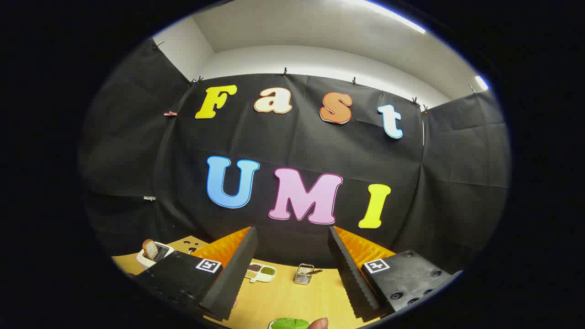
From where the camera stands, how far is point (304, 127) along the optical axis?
757 mm

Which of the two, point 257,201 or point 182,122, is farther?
point 182,122

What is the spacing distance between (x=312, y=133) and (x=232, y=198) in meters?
0.58

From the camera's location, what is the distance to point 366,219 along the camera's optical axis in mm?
703

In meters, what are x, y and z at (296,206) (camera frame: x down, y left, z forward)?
(0.202, -0.001, 0.720)

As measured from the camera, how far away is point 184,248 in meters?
0.56

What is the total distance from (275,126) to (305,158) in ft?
0.85

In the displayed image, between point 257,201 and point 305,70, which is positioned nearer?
point 257,201

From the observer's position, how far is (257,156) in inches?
29.65

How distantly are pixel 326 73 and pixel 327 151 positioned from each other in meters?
0.69

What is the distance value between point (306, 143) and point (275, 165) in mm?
202

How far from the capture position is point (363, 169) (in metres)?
0.72

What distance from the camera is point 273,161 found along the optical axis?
2.448ft

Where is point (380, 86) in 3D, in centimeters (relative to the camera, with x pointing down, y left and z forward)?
(-71.1, -61.4, 80.7)

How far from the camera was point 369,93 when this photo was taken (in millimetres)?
767

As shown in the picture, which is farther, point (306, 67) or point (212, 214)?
point (306, 67)

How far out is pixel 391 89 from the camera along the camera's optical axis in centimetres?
80.0

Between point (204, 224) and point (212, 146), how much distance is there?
55.4 cm

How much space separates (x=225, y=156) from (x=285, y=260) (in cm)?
74.9

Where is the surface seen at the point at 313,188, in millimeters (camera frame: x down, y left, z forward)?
(100, -83, 724)

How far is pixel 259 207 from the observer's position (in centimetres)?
73.1
